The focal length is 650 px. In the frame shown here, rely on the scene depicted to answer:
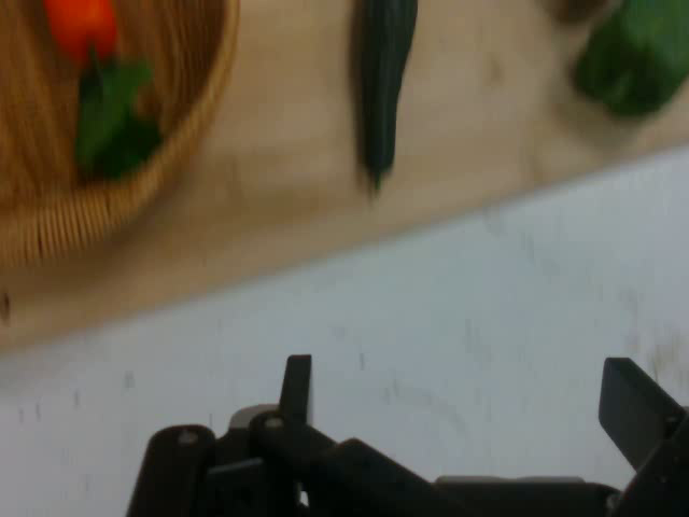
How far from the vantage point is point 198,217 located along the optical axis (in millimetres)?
410

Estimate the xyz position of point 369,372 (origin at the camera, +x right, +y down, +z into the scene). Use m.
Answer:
(0.015, 0.070, 0.397)

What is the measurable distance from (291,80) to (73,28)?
0.132 m

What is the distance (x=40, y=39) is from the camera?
1.347ft

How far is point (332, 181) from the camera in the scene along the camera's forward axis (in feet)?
1.370

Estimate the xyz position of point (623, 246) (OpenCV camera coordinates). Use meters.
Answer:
(0.176, -0.007, 0.415)

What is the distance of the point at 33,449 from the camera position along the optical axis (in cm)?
38.6

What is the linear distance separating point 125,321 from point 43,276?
5.6cm

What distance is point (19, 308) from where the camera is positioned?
39.6 cm

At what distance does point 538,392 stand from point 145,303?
0.245 m

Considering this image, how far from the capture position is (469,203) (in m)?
0.419

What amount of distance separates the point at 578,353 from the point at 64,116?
1.141 feet

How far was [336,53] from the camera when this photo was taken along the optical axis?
42.9 cm

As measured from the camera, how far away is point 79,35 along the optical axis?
38.8 centimetres

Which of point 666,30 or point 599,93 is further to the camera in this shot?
point 599,93

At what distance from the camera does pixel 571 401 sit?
0.394 meters

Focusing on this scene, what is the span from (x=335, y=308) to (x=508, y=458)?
0.444 feet

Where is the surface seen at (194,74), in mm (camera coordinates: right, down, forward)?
(-91, -111, 396)

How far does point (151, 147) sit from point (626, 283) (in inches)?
11.82
